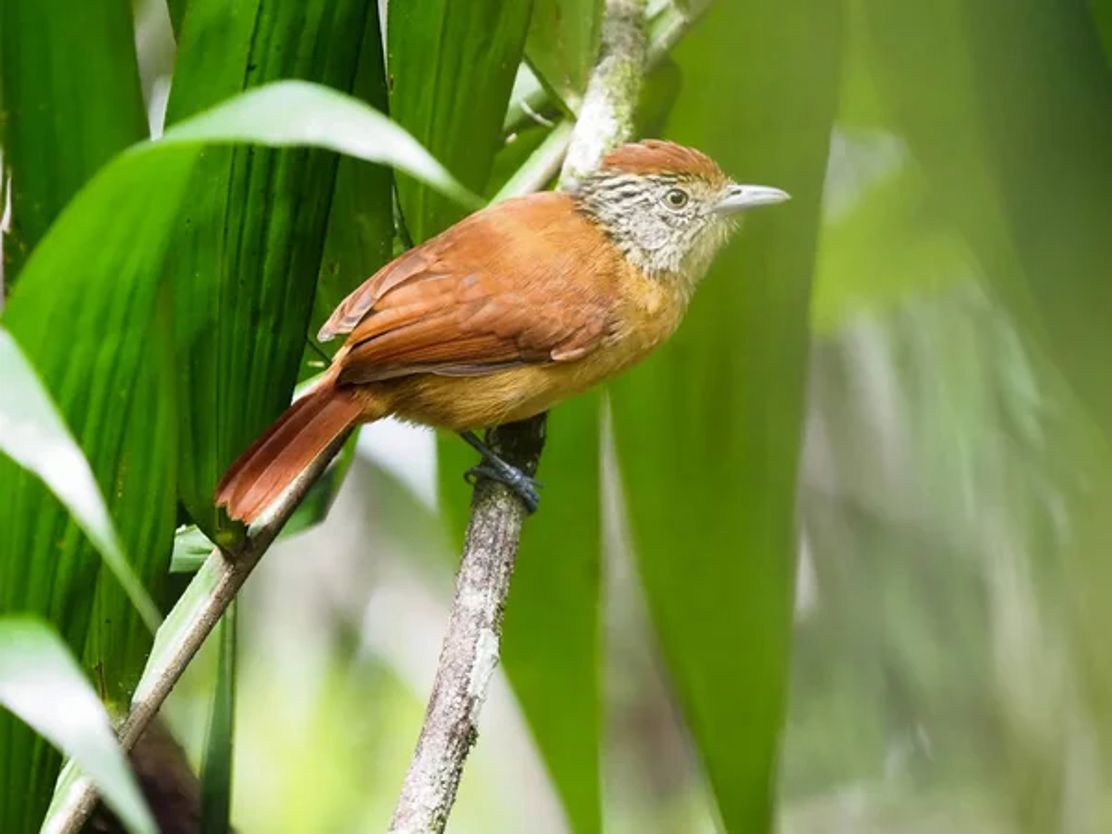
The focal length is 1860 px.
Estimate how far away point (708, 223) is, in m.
0.46
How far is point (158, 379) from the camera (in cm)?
31.3
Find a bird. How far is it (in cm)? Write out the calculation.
Location: (510, 312)
Edge pixels: (215, 495), (777, 189)
Size in pixels = sqrt((777 - 215)^2 + (495 - 189)^2) = 640 px
True size ≈ 14.5 cm
Distance from the camera = focal length * true size / size in pixels = 1860 * 14.5 / 640 = 42.1 cm
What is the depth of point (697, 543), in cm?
40.4
